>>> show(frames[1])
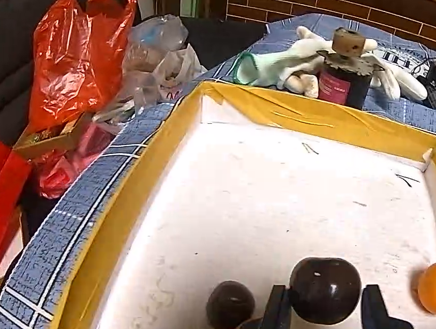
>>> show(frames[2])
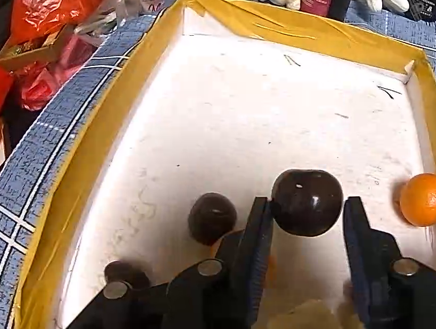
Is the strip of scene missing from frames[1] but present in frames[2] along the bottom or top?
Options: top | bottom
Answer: bottom
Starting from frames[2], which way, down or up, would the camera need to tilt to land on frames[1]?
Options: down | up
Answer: up
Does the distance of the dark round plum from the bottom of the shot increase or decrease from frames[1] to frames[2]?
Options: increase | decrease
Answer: increase
